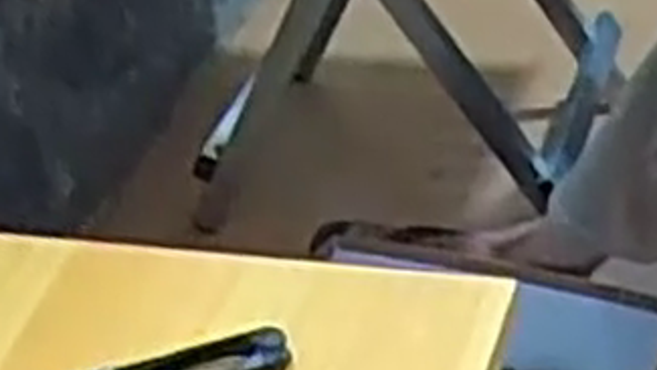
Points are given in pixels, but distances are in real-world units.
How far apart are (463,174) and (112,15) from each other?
34.5 centimetres

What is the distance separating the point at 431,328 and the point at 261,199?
83.9 centimetres

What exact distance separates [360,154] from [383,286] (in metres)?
0.844

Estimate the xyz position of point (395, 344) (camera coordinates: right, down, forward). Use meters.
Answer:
(0.022, 0.053, 0.515)

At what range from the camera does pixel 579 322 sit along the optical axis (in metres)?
1.130

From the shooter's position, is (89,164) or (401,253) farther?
(89,164)

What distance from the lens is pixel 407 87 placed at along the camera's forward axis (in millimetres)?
1390

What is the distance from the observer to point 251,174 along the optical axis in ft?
4.434

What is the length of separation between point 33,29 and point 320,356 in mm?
847

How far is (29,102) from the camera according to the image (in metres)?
1.288

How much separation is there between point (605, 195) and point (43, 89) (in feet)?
1.764

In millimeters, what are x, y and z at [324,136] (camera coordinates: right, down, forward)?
(-3, -43, 1384)

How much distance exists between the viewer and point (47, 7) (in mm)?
1315

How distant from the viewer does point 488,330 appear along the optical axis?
50.7 centimetres

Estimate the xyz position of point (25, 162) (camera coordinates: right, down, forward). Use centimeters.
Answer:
(-24.3, -1.8, 127.3)

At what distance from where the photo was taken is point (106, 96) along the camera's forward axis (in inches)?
54.50

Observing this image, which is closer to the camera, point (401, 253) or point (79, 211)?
point (401, 253)

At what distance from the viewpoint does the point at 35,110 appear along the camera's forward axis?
4.257ft

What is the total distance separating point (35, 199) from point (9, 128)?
0.205ft

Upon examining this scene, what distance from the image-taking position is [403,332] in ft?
1.701
